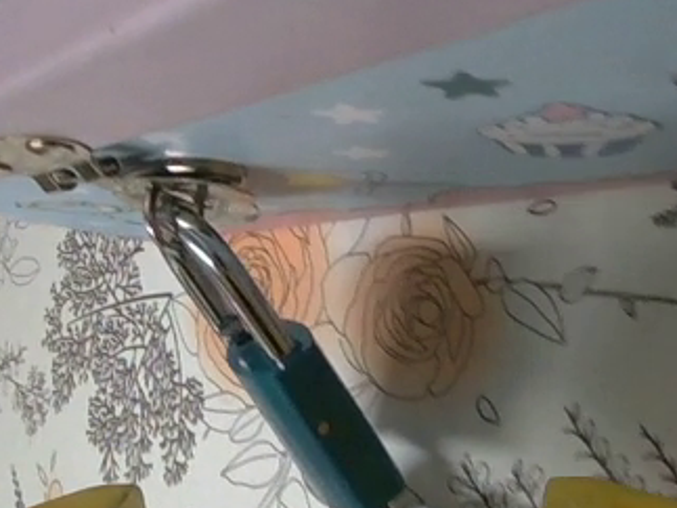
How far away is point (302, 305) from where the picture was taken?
151mm

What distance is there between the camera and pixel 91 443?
0.200 meters

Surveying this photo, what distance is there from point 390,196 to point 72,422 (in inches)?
4.99

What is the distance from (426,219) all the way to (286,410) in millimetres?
40

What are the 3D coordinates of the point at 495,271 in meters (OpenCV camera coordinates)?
(0.023, 0.002, 0.121)

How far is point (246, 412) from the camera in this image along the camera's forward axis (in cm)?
15.8

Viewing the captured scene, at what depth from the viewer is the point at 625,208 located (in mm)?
107

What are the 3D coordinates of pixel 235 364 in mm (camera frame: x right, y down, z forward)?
(-14, 15, 112)

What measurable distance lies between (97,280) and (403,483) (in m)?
0.120

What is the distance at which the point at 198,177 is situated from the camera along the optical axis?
99 mm

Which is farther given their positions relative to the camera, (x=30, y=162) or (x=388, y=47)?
(x=30, y=162)

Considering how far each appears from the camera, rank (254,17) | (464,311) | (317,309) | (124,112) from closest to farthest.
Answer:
(254,17) → (124,112) → (464,311) → (317,309)

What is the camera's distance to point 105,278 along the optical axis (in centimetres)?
20.5

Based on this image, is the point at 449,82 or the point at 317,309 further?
the point at 317,309

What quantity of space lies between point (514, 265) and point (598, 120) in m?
0.044

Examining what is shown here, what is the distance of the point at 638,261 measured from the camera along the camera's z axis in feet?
0.344

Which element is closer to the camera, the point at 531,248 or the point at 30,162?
the point at 30,162

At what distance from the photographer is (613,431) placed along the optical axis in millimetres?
105

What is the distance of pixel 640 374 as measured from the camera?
103 millimetres

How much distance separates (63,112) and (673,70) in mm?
53

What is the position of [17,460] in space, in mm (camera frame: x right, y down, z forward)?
(-88, 57, 228)

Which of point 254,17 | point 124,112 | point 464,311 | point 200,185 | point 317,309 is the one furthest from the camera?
point 317,309

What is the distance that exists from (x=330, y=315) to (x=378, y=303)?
0.012 metres
